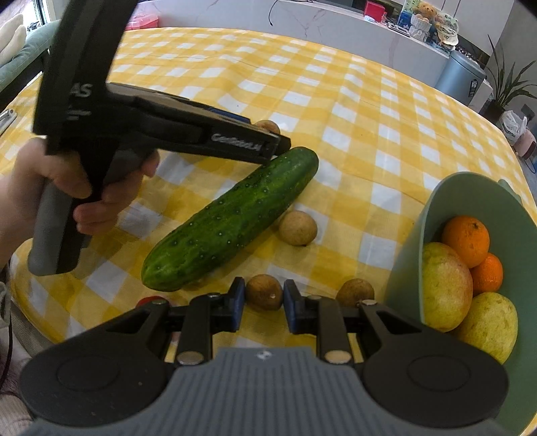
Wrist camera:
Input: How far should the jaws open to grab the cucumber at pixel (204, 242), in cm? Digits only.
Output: 3.6
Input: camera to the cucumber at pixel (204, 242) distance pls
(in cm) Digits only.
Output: 14.5
